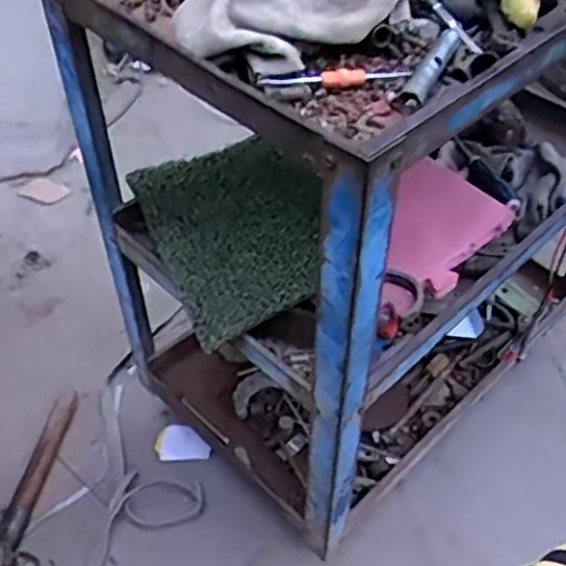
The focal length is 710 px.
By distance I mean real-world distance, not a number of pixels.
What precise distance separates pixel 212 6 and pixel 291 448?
0.643 meters

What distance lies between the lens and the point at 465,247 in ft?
2.642

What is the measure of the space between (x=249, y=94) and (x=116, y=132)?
1.244 metres

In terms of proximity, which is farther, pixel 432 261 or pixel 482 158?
pixel 482 158

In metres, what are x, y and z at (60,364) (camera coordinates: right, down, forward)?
(-0.382, 0.140, 1.243)

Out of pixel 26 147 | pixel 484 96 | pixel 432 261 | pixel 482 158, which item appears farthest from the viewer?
pixel 26 147

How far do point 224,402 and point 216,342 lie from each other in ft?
1.109

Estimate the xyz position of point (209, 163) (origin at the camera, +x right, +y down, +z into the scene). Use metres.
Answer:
(-0.093, -0.152, 0.905)

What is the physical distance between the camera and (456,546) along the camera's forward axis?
100.6 centimetres

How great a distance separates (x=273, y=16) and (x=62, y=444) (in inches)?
30.07

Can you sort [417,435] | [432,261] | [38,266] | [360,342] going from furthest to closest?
[38,266]
[417,435]
[432,261]
[360,342]

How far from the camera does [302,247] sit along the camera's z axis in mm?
776

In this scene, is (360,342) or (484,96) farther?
(360,342)

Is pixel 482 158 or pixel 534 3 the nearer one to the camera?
pixel 534 3

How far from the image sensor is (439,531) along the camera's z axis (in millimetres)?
1013

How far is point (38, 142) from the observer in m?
1.496

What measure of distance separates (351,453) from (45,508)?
522 millimetres

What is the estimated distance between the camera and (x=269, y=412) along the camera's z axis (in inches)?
40.74

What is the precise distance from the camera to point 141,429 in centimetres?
110.7

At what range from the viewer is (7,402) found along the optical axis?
45.79 inches

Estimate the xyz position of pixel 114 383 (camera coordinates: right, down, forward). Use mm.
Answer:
(-271, 162, 1159)

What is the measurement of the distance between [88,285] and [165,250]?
0.583 meters

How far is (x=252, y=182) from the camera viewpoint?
2.873ft
